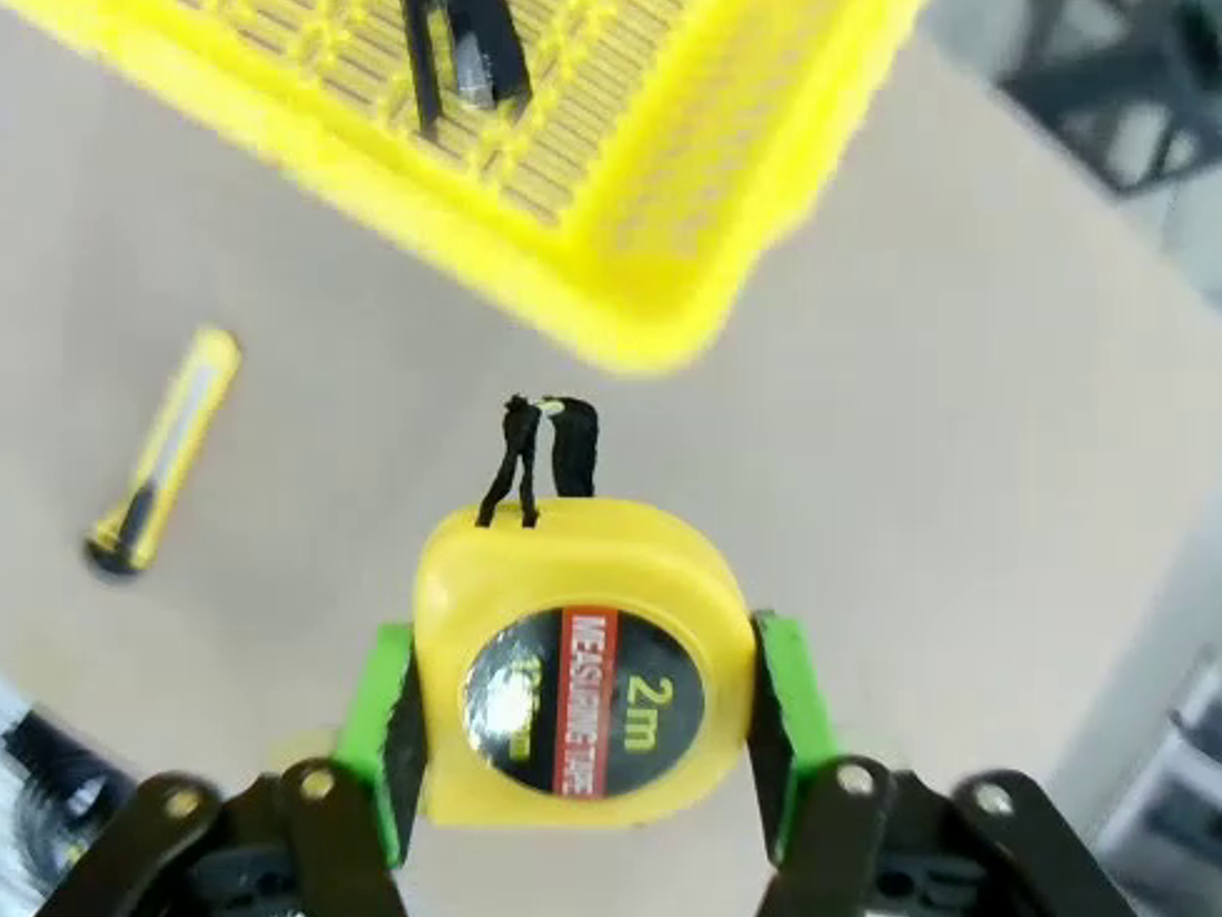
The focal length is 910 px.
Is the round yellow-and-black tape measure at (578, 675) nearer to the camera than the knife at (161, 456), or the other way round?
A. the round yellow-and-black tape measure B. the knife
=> A. the round yellow-and-black tape measure
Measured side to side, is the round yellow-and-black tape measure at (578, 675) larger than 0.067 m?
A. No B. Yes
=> A. No
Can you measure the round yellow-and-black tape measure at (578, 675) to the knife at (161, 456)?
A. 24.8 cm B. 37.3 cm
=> B. 37.3 cm
